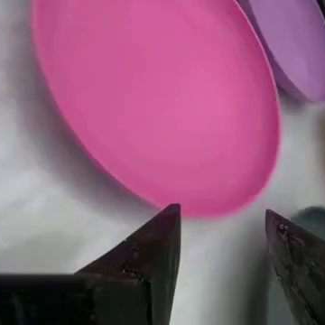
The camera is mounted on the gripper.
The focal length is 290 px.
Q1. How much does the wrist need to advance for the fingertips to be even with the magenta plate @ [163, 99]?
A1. I'd say 0.127 m.

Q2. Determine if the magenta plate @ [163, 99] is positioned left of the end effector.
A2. yes

